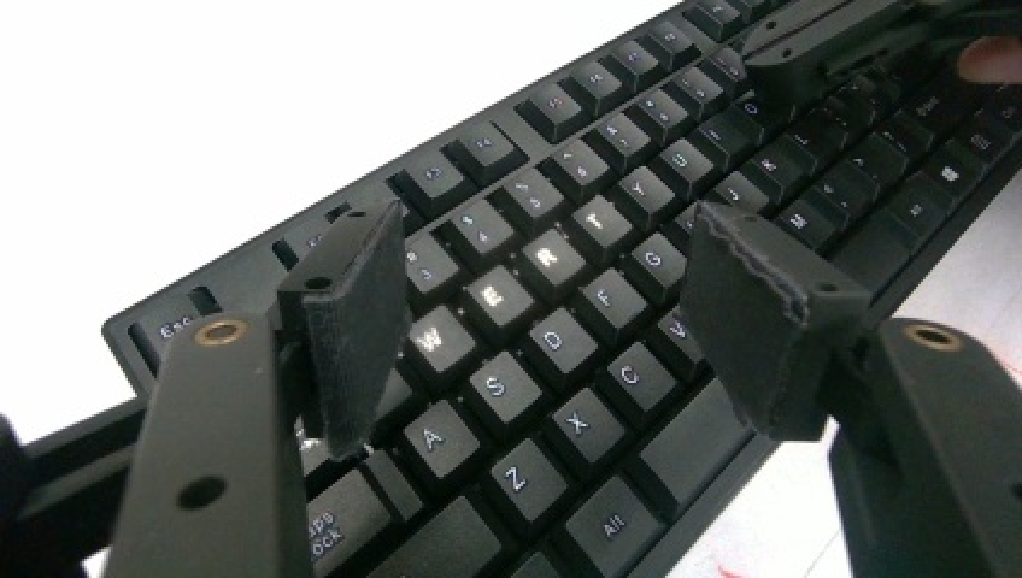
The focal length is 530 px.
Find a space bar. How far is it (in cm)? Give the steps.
Pixel: (705, 437)
Opposite edges: (668, 425), (716, 473)
Span in pixels = √((716 - 668)² + (473 - 425)²) = 68 px
Real span ≈ 1.5 cm
Depth = focal length × real span / span in pixels = 530 × 1.5 / 68 = 11.7 cm
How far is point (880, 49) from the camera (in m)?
0.15
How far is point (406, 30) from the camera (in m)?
0.21
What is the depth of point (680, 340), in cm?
13.5
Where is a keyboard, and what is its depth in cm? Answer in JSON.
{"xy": [555, 463], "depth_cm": 12.0}
